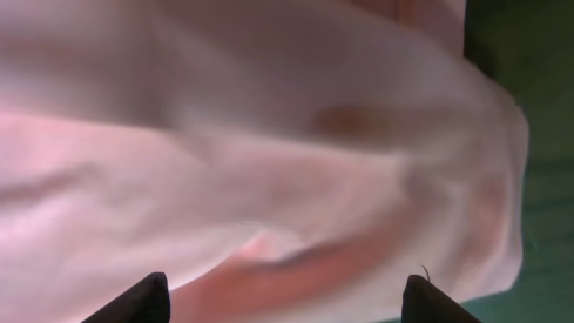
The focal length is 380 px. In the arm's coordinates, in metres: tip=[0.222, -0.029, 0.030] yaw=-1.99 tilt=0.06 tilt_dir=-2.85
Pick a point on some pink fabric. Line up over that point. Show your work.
Pink fabric: at (187, 125)
Where the gripper would land: (281, 208)
Gap right in the image ≈ -0.029 m
Gap up in the image ≈ 0.032 m
Image right, in the arm's axes = (cos(yaw), sin(yaw)) = (cos(-1.99), sin(-1.99)) = (-0.407, -0.913)
Image up, in the arm's axes = (-sin(yaw), cos(yaw)) = (0.913, -0.407)
Move = gap right · image right + gap up · image up = -0.029 · (-0.407, -0.913) + 0.032 · (0.913, -0.407) = (0.041, 0.013) m
Target = tip + move = (0.222, -0.029) + (0.041, 0.013) = (0.263, -0.016) m
Length of the move = √(0.041² + 0.013²) = 0.043 m
Lined up before the move (within 0.02 m)? 0.043 ≥ 0.02, so no
